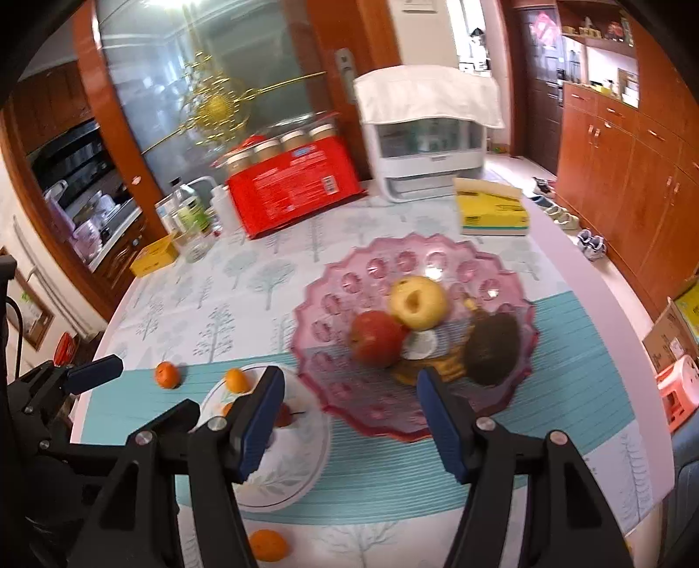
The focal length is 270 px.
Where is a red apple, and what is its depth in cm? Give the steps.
Pixel: (375, 338)
Endpoints: (367, 365), (386, 312)
Span in the image = √((386 − 367)² + (365 − 312)²) = 56 px
Physical span ≈ 6.1 cm
Distance = focal length × physical span / span in the image = 270 × 6.1 / 56 = 29.4 cm
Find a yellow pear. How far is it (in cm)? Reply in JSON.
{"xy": [416, 301], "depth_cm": 31.1}
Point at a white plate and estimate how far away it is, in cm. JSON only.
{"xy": [288, 471], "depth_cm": 25.0}
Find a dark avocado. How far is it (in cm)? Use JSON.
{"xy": [493, 344], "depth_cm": 21.0}
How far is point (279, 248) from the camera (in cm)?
53.8
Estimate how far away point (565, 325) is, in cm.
28.4
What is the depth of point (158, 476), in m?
0.051
